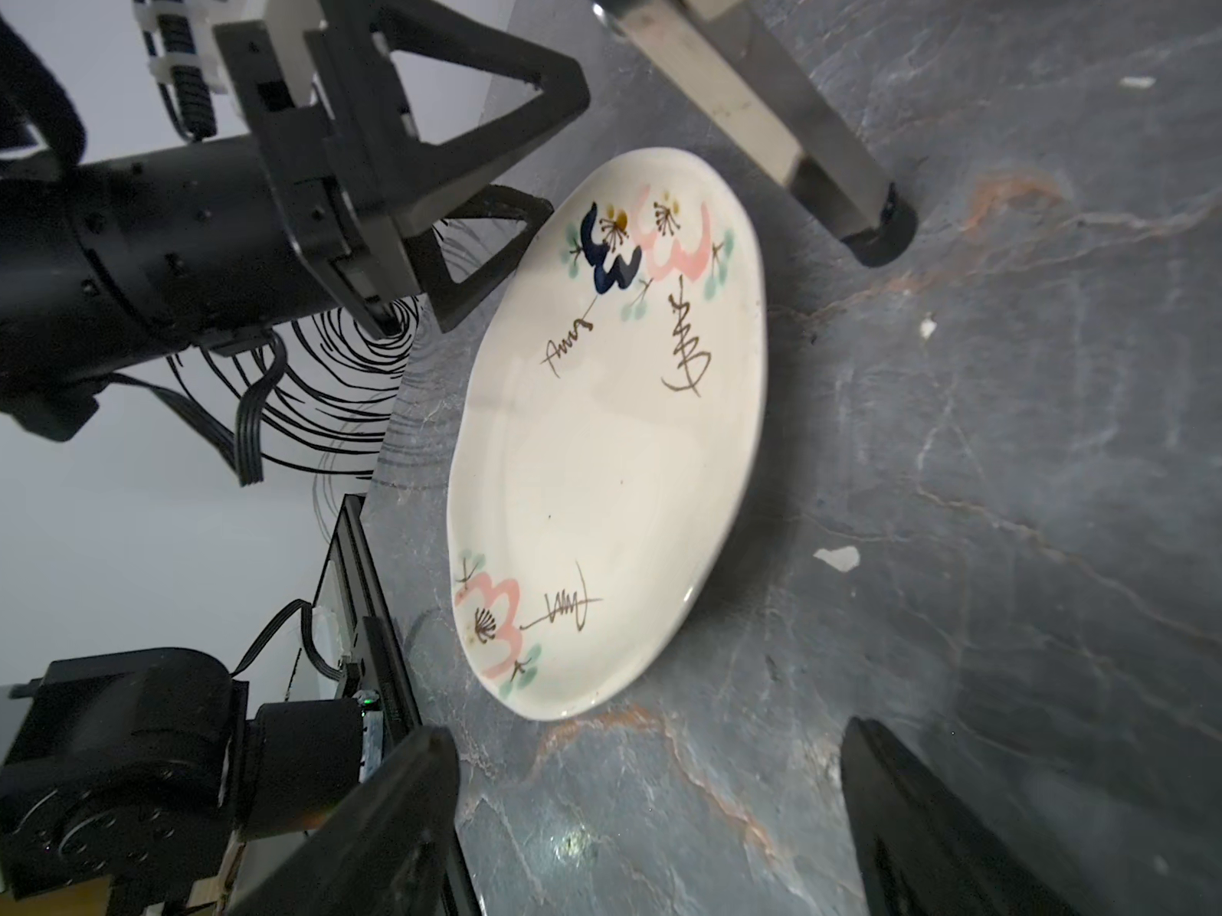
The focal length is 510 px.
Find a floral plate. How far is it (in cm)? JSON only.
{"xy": [614, 404], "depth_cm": 19.4}
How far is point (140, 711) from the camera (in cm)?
23.4
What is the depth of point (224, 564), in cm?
52.8
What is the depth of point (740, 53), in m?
0.087
